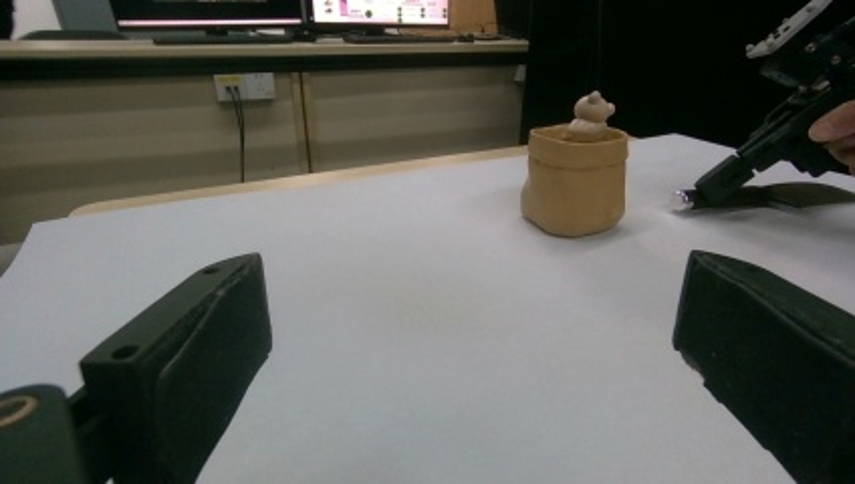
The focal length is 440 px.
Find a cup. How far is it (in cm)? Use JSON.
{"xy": [573, 186], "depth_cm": 33.2}
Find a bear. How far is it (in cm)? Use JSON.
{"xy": [589, 113], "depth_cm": 35.6}
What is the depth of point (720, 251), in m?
0.34
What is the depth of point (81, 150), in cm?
123.3
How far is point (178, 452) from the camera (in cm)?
6.0
